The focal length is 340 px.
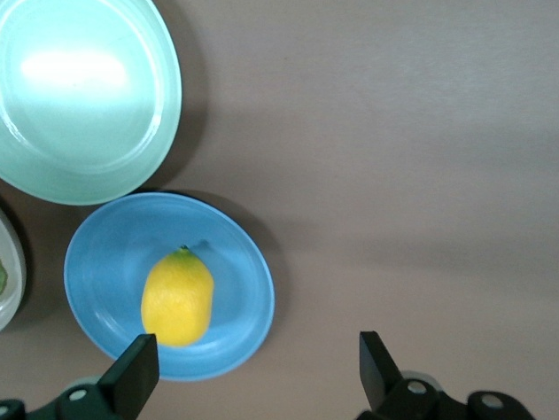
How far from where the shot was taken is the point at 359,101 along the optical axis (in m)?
0.278

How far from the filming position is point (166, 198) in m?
0.297

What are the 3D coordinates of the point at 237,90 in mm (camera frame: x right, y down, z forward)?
(-34, -98, 283)

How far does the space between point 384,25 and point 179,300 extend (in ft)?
0.889

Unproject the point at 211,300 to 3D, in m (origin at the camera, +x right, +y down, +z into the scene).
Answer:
(-0.062, 0.082, 0.310)

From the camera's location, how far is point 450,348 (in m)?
0.341

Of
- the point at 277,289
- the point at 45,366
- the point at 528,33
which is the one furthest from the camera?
the point at 45,366

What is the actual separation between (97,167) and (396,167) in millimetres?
258

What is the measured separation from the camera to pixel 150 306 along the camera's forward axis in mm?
279

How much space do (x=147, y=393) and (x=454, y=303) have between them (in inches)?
11.45

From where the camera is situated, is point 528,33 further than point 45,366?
No

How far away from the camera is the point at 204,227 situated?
310mm

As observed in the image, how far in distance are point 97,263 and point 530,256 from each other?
0.403 metres

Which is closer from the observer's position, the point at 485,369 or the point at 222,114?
the point at 222,114

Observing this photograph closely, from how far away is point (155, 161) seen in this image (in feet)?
0.925

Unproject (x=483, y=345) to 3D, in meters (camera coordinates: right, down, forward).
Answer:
(0.204, 0.135, 0.337)

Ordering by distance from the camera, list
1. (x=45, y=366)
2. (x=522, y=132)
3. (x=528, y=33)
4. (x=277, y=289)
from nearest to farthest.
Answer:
1. (x=528, y=33)
2. (x=522, y=132)
3. (x=277, y=289)
4. (x=45, y=366)

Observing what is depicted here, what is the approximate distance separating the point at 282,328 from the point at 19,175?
27.7 cm

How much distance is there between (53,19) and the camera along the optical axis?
0.888ft

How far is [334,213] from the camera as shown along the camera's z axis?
308mm

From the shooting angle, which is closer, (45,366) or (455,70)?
(455,70)

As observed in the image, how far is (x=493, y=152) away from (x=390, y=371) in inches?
9.47

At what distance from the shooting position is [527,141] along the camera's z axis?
0.277m
